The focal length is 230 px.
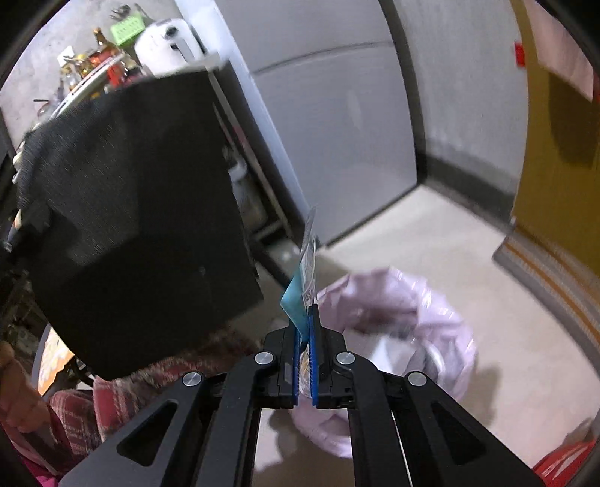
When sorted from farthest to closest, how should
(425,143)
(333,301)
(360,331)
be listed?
(425,143), (360,331), (333,301)

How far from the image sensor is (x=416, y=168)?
2.903 ft

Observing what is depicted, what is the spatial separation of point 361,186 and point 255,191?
0.37 m

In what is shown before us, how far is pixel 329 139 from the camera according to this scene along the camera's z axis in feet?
1.93

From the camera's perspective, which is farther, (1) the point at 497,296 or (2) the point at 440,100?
(2) the point at 440,100

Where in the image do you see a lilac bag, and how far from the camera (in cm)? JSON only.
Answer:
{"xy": [443, 322], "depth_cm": 28.0}

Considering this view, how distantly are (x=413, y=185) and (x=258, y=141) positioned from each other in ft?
2.11

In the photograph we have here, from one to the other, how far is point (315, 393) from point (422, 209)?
0.90 m

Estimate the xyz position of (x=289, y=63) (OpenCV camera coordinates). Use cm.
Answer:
(-3.2, -46.4, 41.6)

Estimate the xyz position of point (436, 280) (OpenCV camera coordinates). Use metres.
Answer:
(0.399, 0.076, 0.605)

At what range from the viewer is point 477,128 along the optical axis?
1.680 ft

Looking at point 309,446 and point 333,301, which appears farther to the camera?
point 309,446

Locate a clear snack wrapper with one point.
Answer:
[308, 262]

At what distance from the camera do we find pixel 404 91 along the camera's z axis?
23.06 inches

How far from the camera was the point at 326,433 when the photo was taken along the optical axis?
227mm

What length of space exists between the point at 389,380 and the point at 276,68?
604 mm

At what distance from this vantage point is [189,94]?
122mm

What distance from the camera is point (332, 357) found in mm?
80

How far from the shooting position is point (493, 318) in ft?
1.50
